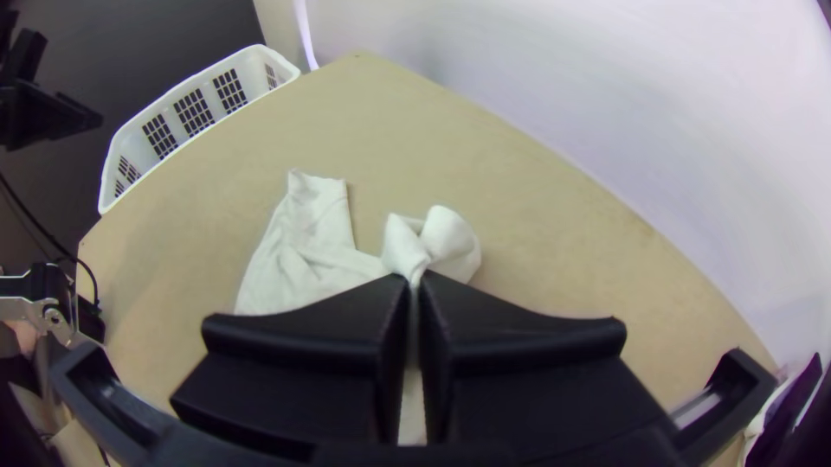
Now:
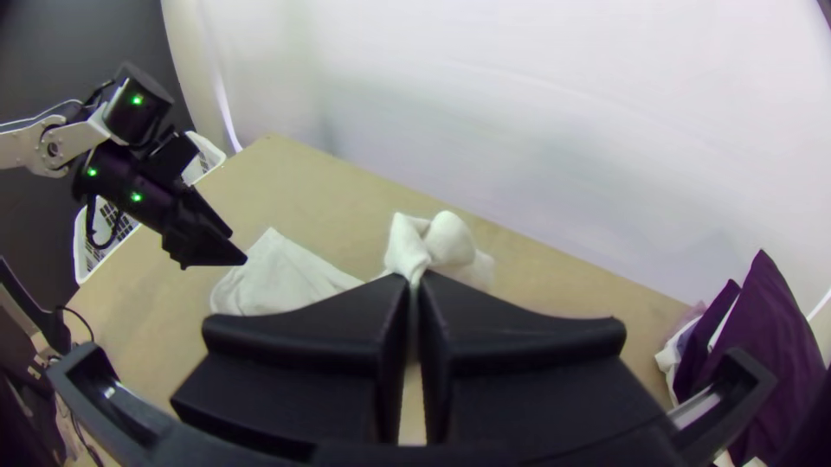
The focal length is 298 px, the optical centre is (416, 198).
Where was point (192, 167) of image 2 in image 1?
[256, 83]
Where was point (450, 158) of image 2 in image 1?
[598, 123]
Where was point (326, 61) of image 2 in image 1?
out of view
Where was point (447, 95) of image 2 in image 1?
[616, 44]
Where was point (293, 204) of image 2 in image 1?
[386, 139]
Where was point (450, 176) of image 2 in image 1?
[590, 145]
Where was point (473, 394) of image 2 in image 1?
on the gripper
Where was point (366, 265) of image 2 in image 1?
[490, 251]
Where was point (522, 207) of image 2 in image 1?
[663, 206]
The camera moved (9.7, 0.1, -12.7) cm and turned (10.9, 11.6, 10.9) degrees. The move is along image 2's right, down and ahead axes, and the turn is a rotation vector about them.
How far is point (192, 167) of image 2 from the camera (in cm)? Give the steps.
Match in image 1: (256, 83)
Lens distortion: too large to triangulate
Estimated depth ≈ 82.8 cm
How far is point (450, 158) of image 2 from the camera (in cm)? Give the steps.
Match in image 1: (598, 123)
Lens distortion: too large to triangulate
Estimated depth ≈ 53.9 cm
